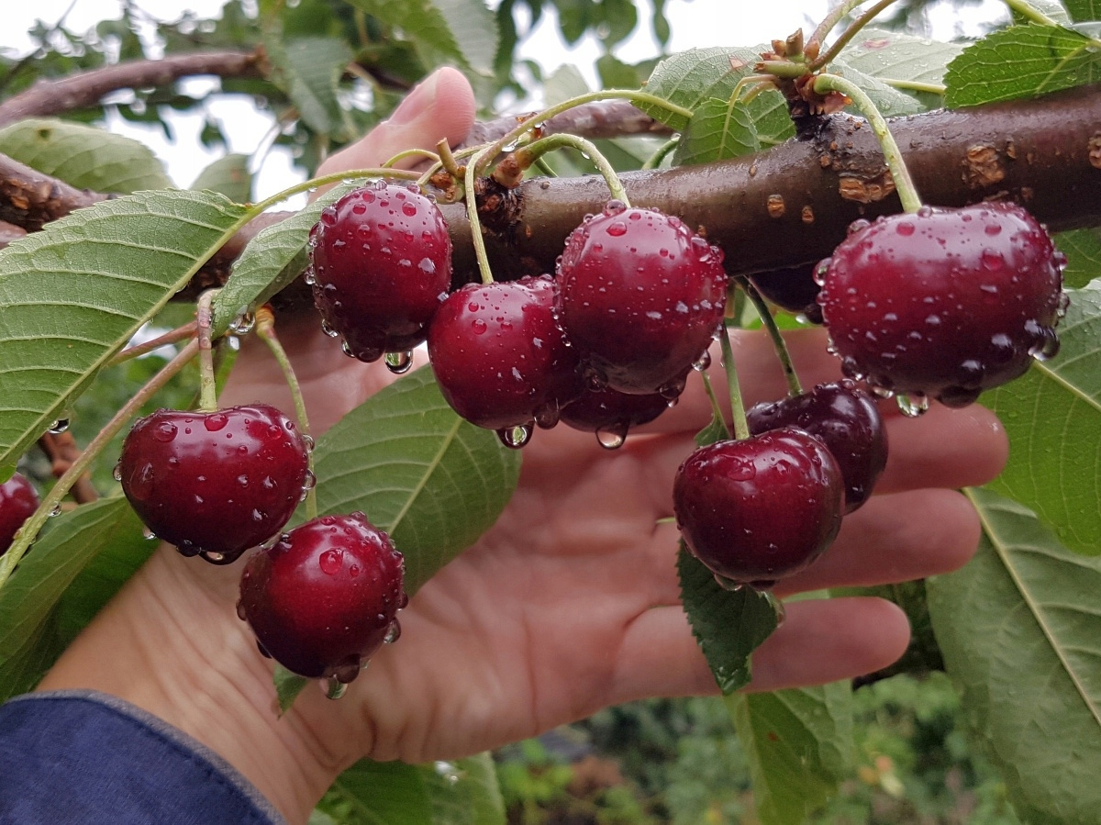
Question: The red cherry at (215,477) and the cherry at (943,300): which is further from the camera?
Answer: red cherry

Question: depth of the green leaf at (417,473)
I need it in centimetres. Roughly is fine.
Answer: 21

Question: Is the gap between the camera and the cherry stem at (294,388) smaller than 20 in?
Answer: Yes.

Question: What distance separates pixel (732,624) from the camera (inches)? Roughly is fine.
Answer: 7

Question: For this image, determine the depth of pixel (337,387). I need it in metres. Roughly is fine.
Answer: 0.26

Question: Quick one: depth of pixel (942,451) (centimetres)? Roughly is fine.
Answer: 23

